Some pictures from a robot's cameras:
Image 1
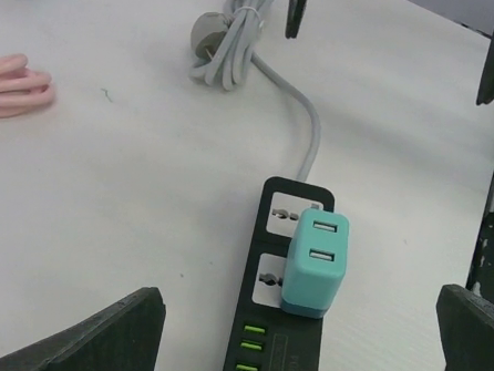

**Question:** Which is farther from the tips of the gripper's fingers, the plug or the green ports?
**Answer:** The green ports.

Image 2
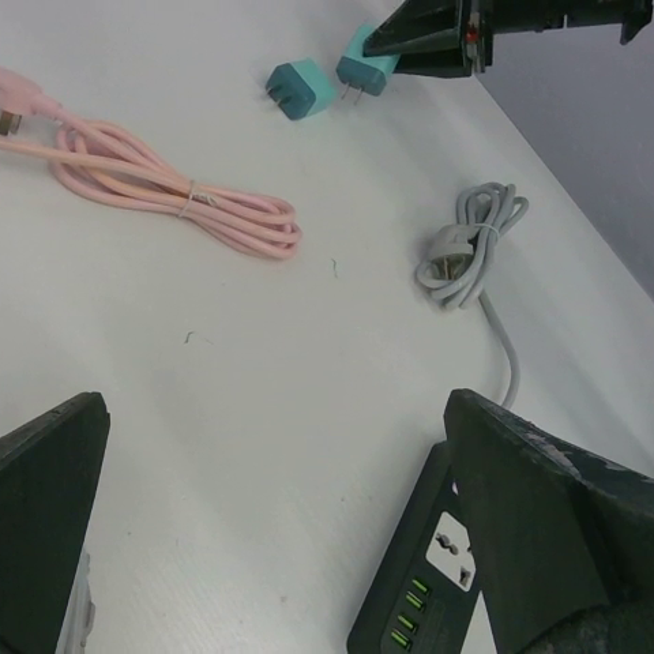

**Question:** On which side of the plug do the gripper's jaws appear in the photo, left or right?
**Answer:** Left.

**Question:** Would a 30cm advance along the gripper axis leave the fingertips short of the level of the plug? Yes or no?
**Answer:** Yes.

